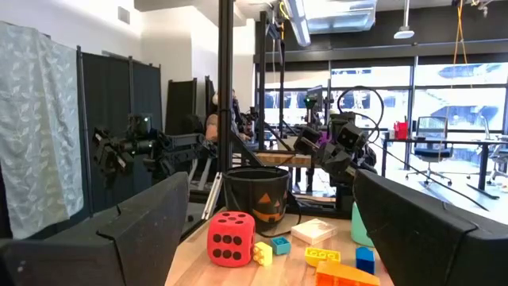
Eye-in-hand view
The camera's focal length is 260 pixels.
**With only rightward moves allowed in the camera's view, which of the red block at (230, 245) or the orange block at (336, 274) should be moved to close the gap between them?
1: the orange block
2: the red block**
2

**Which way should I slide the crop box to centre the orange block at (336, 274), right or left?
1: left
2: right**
2

